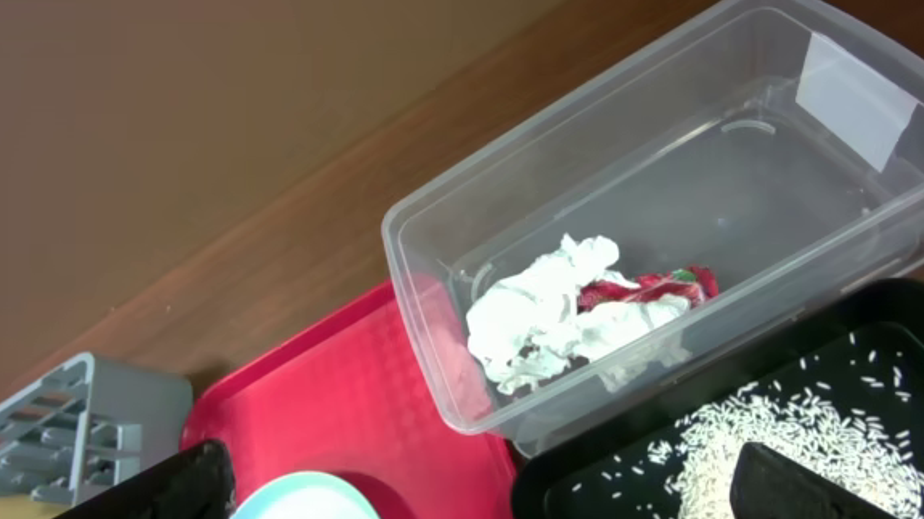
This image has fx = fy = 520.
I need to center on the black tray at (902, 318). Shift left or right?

Right

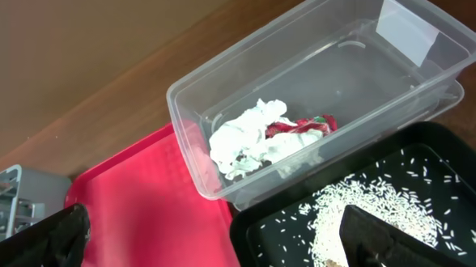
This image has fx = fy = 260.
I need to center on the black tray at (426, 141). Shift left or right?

Right

